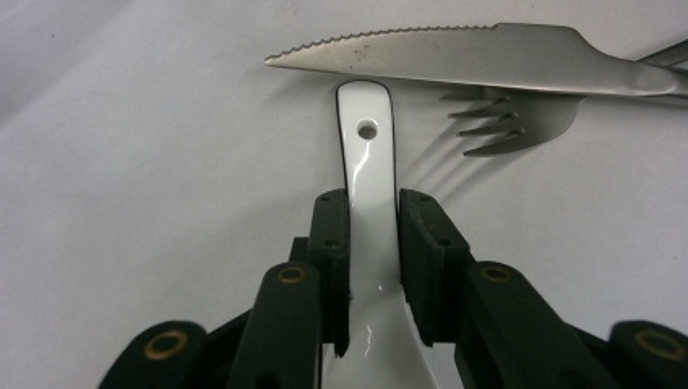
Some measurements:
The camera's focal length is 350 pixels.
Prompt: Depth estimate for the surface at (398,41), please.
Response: approximately 10.6 cm

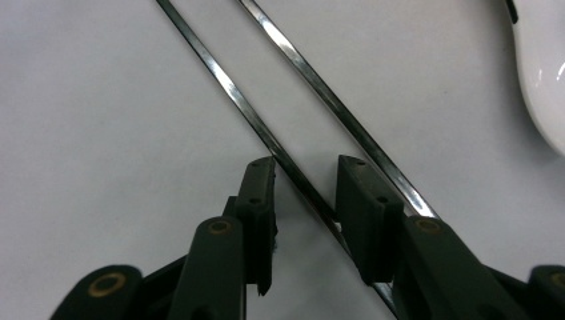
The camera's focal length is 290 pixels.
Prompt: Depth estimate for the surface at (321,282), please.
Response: approximately 11.2 cm

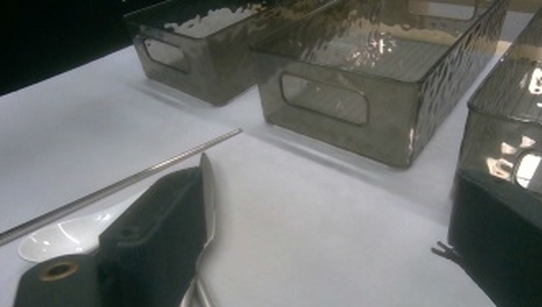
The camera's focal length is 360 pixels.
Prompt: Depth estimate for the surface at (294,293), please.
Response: approximately 20.8 cm

